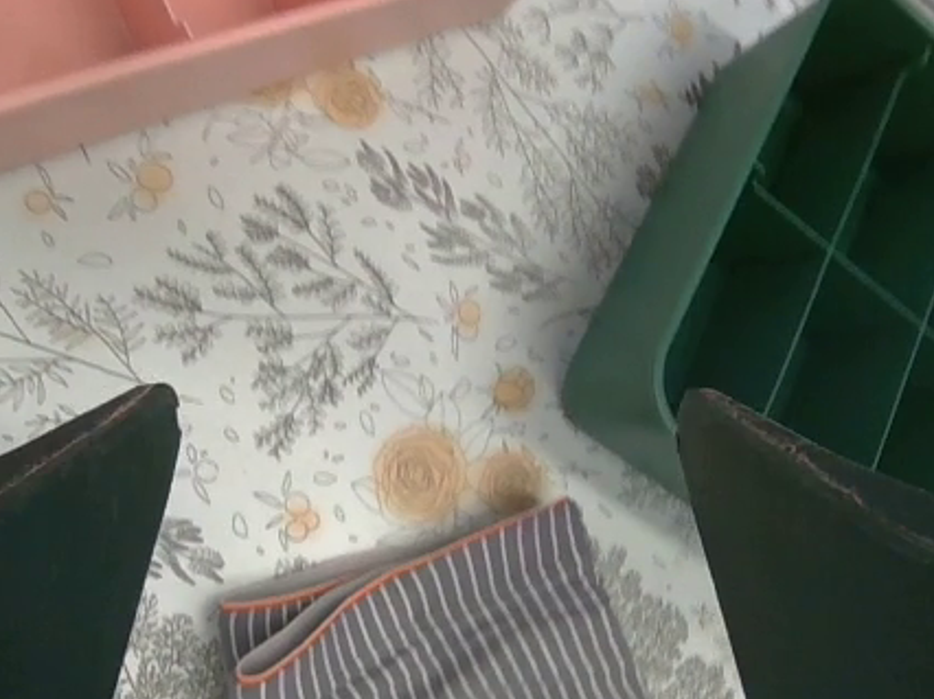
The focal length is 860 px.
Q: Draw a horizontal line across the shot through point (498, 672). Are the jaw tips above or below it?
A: Above.
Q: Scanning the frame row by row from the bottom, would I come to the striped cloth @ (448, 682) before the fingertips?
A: Yes.
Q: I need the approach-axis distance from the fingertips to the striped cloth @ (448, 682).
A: 0.6 in.
